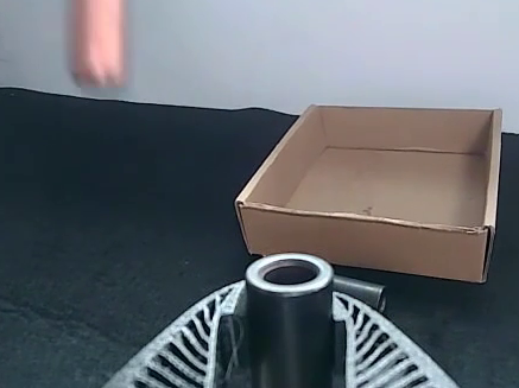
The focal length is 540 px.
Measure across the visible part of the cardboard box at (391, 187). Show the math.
True size ≈ 16.1 cm
Opposite edges: (254, 177), (496, 196)
Size in the image = √((496 - 254)² + (196 - 177)²) = 243 px
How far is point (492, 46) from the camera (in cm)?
43.8
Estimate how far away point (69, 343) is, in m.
0.327
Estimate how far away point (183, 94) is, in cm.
61.9
